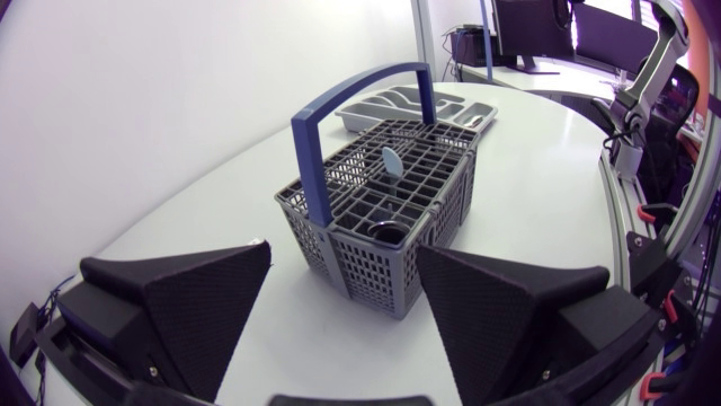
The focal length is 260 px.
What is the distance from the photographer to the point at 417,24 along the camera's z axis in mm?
906

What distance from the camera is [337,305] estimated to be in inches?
10.53

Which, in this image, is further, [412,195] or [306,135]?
[412,195]

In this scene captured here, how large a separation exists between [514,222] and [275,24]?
81.9 cm

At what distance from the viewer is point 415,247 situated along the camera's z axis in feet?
0.636

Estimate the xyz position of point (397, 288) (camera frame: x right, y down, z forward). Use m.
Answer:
(0.040, 0.088, 0.201)

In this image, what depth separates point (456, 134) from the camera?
29.8cm

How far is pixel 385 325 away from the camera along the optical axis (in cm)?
23.6

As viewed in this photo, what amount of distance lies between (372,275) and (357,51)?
39.47 inches

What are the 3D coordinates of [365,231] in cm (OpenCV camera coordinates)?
(1.3, 3.9, 20.7)

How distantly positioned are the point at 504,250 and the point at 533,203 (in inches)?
4.75

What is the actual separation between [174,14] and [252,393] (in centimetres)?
78.2

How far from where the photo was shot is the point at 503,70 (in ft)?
3.748

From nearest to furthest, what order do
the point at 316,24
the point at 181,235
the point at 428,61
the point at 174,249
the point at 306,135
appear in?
the point at 306,135, the point at 174,249, the point at 181,235, the point at 316,24, the point at 428,61

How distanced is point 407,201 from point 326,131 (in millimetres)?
539

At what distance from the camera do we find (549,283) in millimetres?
39

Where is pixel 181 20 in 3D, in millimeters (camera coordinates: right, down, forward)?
(-438, -425, 456)

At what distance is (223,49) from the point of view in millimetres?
579

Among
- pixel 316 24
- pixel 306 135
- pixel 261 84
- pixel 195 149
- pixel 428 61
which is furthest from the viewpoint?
pixel 428 61

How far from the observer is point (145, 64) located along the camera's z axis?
42.7cm

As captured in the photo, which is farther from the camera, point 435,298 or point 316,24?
point 316,24

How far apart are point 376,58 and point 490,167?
872 mm

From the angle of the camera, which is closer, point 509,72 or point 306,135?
point 306,135
